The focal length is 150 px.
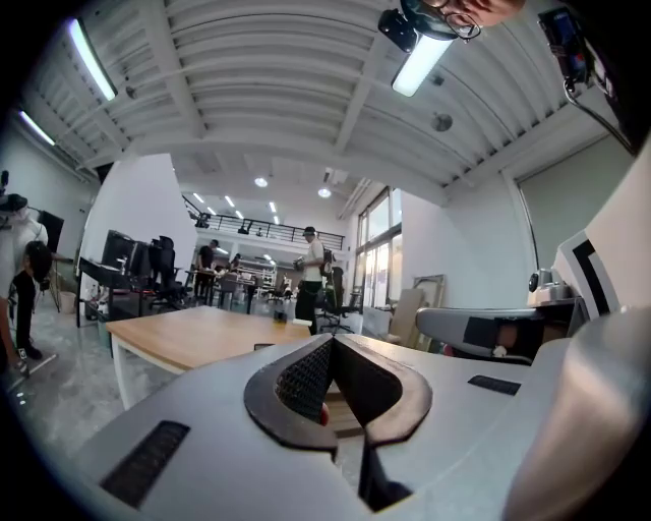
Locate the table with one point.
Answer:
(193,335)

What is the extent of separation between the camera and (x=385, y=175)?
187.1 centimetres

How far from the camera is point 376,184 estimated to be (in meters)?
4.844

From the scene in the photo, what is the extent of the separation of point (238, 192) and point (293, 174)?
2594mm

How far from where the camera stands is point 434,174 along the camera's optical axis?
1910 mm

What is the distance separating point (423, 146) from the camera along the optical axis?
149.5 cm

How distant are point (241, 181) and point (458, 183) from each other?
24.750 feet

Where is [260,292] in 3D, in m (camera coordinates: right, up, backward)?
(-2.952, -1.483, -6.152)

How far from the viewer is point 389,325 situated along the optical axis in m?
2.689

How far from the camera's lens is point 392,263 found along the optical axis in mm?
4056

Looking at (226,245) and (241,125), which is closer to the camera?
(241,125)

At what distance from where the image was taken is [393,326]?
258.8cm

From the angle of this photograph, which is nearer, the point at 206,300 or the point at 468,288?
the point at 468,288

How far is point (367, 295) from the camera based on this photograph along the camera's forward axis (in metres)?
4.988

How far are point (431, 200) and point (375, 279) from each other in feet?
9.939

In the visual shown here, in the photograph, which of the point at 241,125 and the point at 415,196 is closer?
the point at 241,125

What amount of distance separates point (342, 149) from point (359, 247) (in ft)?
15.183

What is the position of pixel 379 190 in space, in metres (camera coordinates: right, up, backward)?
(1.787, 2.415, -5.126)
